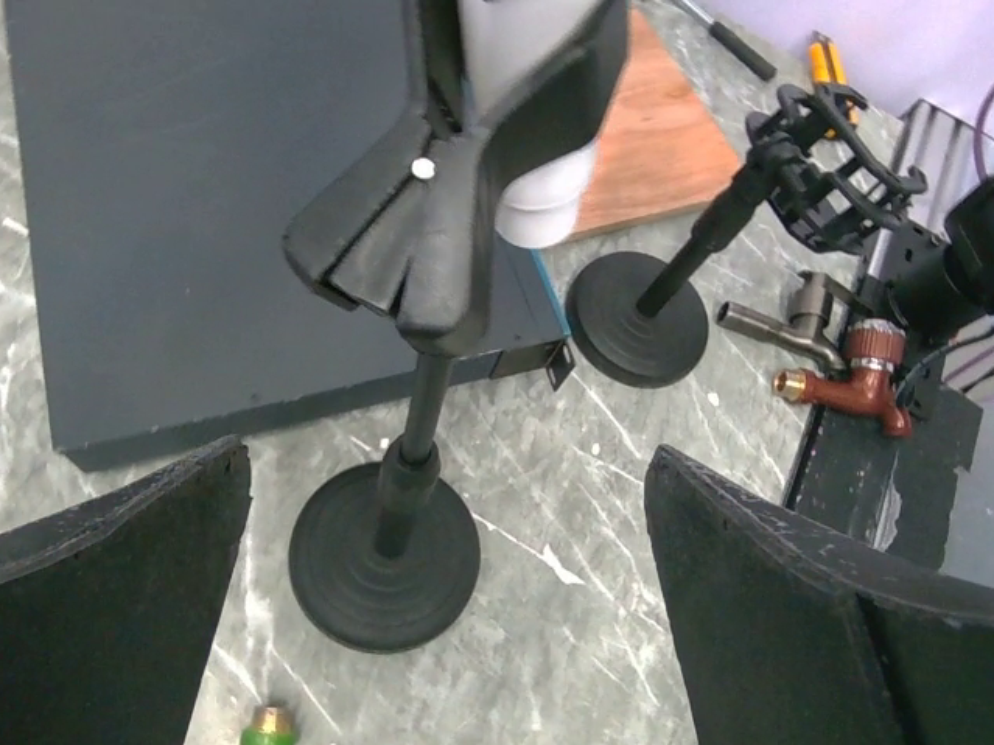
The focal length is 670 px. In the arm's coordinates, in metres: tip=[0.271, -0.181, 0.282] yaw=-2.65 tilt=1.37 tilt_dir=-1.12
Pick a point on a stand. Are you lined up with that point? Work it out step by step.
Stand: at (409, 576)
Where the gripper would land if lowered straight down: (379, 615)
Gap right in the picture ≈ 0.016 m
Gap up in the picture ≈ 0.021 m
Picture right, in the arm's axes = (cos(yaw), sin(yaw)) = (cos(-2.65), sin(-2.65)) = (-0.882, -0.472)
Picture up, in the arm's axes = (-sin(yaw), cos(yaw)) = (0.472, -0.882)
Move = gap right × picture right + gap up × picture up = 0.016 × (-0.882, -0.472) + 0.021 × (0.472, -0.882) = (-0.004, -0.026) m
Target = tip + move = (0.271, -0.181) + (-0.004, -0.026) = (0.267, -0.207) m
Distance to move = √((-0.004)² + (-0.026)²) = 0.026 m
Lined up (within 0.02 m)? 0.026 ≥ 0.02, so no
